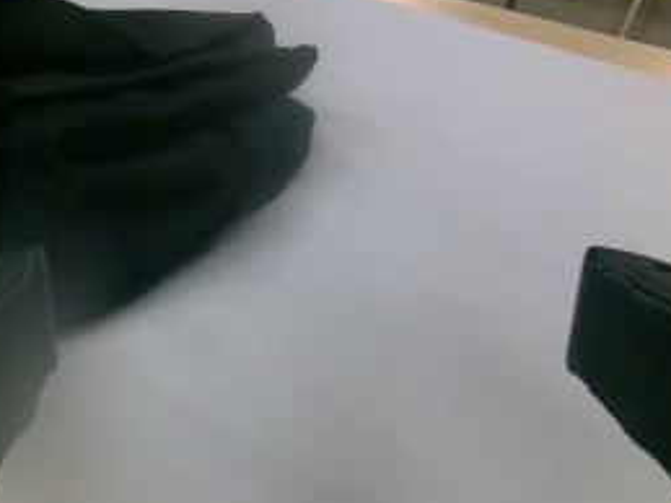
- Find the distance between the spot at pixel (363, 304) and the camera. (in metres)
- 0.189 m
- In terms of depth, which comes first from the camera: the spot at pixel (475, 366) or the spot at pixel (630, 216)?
- The spot at pixel (475, 366)
- What depth does the camera see the spot at pixel (195, 195) at, in metres?
- 0.194 m
- Measured from the camera, is the spot at pixel (146, 162) farther than the spot at pixel (669, 322)?
- Yep
- The spot at pixel (294, 392) — depth, in metres?
- 0.162 m
